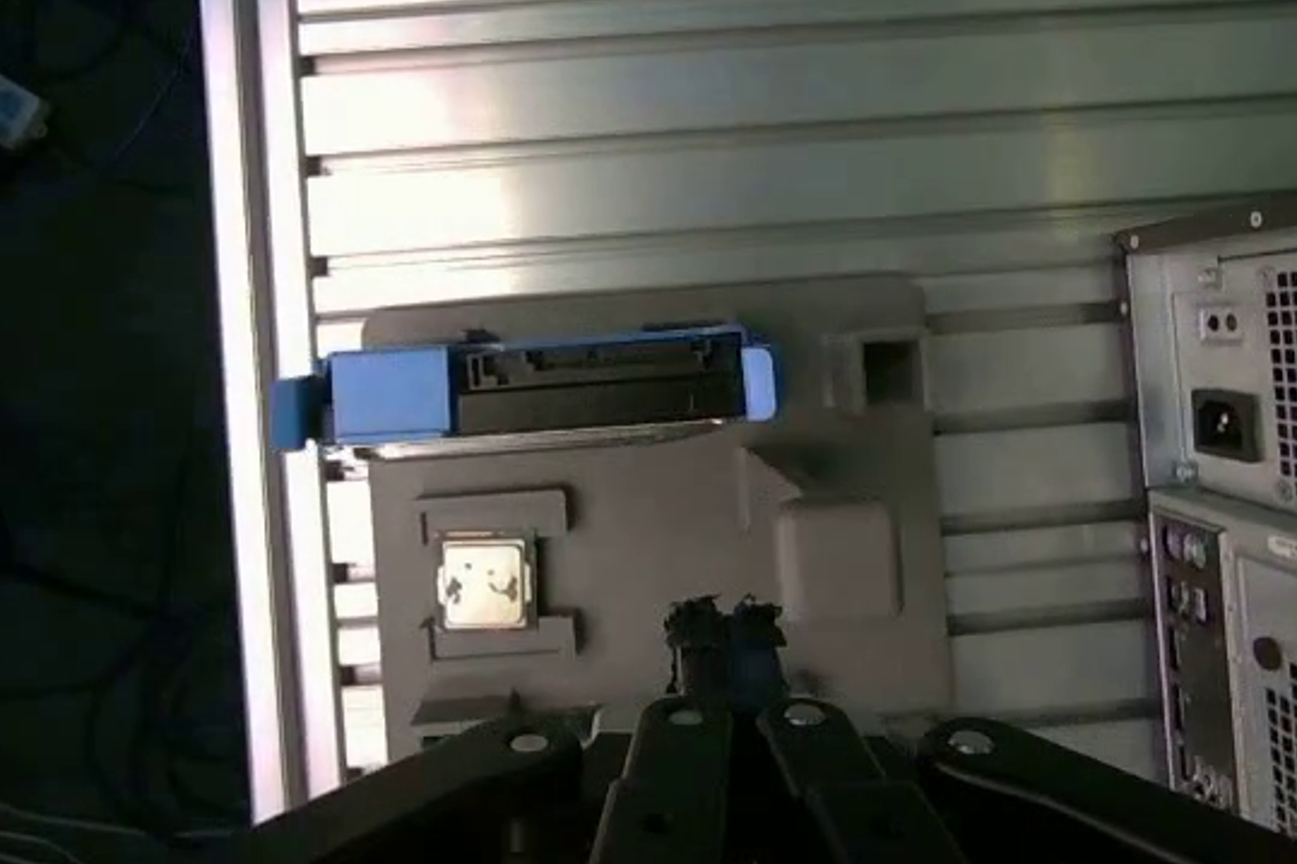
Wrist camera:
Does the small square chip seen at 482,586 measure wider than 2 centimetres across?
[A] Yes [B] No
[A]
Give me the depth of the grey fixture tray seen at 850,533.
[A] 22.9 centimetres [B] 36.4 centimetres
[A]
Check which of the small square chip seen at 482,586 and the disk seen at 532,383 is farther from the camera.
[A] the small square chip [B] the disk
[A]
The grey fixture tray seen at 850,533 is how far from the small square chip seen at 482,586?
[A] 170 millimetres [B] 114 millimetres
[A]
